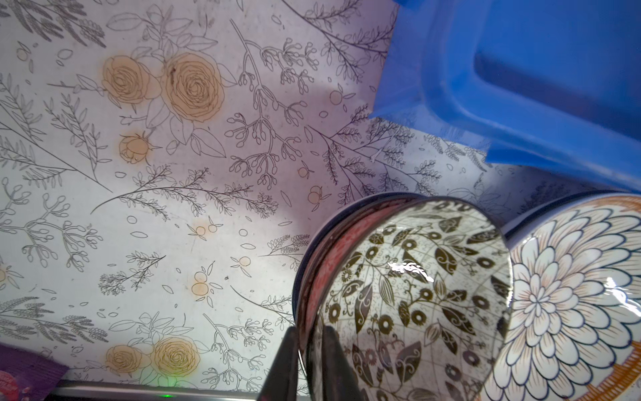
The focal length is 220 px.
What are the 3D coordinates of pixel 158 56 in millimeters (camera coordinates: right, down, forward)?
(-98, -92, 144)

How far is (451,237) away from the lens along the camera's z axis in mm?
129

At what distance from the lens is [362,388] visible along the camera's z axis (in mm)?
136

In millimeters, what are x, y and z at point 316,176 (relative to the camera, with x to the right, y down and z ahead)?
(4, -25, 173)

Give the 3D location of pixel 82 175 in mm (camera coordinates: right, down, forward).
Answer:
(-157, -23, 154)

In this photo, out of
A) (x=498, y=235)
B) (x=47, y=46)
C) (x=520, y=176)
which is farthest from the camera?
(x=520, y=176)

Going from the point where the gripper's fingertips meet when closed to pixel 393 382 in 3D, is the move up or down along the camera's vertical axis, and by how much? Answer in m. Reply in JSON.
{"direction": "down", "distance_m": 0.048}

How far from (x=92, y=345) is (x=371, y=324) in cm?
22.3

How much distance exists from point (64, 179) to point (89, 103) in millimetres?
52

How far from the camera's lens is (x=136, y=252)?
0.557 ft

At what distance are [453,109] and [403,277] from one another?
113mm

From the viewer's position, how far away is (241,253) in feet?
0.59

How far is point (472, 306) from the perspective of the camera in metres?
0.13

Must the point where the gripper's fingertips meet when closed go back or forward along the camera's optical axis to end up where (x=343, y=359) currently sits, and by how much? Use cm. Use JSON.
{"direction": "back", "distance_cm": 2.0}

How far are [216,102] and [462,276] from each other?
19.0 centimetres

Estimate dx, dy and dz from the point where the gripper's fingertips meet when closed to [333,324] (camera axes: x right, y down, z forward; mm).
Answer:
(15, 18, 51)

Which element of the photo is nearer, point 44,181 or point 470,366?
point 470,366

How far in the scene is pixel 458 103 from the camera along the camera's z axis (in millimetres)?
74

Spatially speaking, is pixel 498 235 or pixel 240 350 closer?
pixel 498 235

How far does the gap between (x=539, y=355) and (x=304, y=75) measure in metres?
0.33

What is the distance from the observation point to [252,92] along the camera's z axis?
6.08 inches

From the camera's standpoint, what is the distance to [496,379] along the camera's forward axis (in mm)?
216

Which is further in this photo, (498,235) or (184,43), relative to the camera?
(184,43)

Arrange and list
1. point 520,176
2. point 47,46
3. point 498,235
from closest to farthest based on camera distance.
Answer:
point 498,235 < point 47,46 < point 520,176

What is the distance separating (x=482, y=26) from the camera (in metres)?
0.07

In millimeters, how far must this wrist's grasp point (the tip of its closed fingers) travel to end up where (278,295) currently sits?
102

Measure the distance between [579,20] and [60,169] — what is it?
0.38 meters
